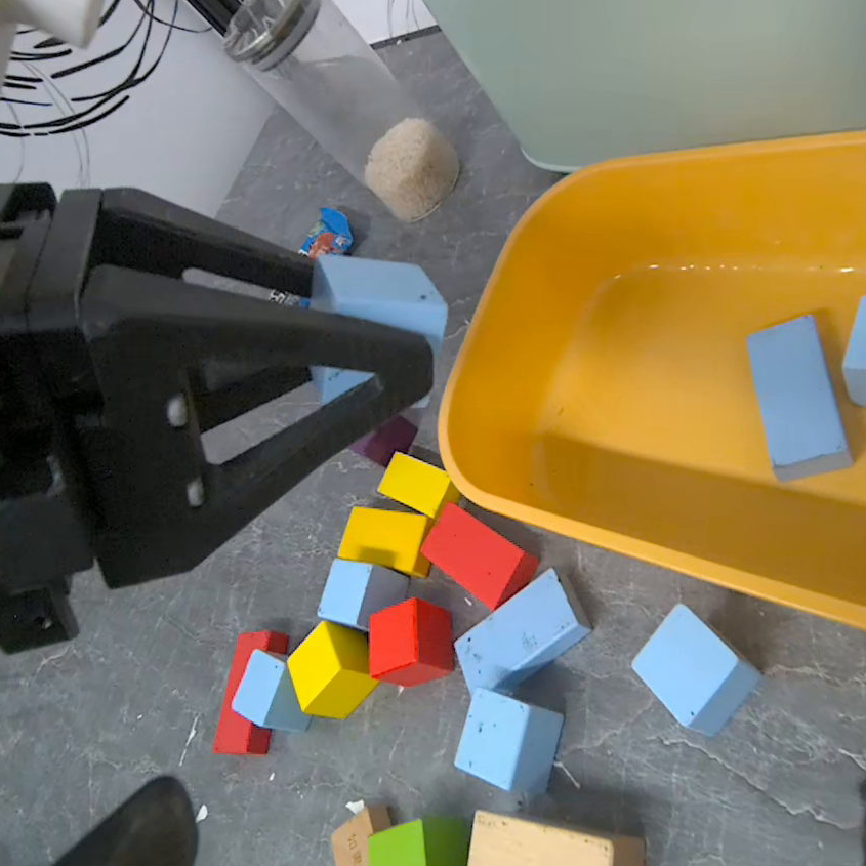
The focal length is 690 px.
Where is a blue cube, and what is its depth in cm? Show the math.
Position in the image: (508, 747)
Edge pixels: (463, 730), (555, 758)
Span in pixels = sqrt((555 - 463)^2 + (758 - 730)^2) = 96 px
Real span ≈ 3.9 cm
Distance from the camera = focal length * real span / span in pixels = 690 * 3.9 / 96 = 28.0 cm
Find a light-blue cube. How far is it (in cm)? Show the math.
Position in the image: (693, 670)
Edge pixels: (664, 705), (723, 640)
Span in pixels = sqrt((723 - 664)^2 + (705 - 640)^2) = 88 px
Real span ≈ 3.0 cm
Distance from the camera = focal length * real span / span in pixels = 690 * 3.0 / 88 = 23.5 cm
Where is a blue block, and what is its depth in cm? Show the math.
Position in the image: (788, 359)
Edge pixels: (775, 326), (815, 473)
Span in pixels = sqrt((815 - 775)^2 + (473 - 326)^2) = 152 px
Real span ≈ 6.2 cm
Distance from the camera = focal length * real span / span in pixels = 690 * 6.2 / 152 = 28.1 cm
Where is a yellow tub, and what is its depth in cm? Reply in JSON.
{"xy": [596, 427], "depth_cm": 34.2}
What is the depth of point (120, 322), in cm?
12.9
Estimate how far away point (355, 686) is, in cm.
34.6
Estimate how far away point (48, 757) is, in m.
0.486
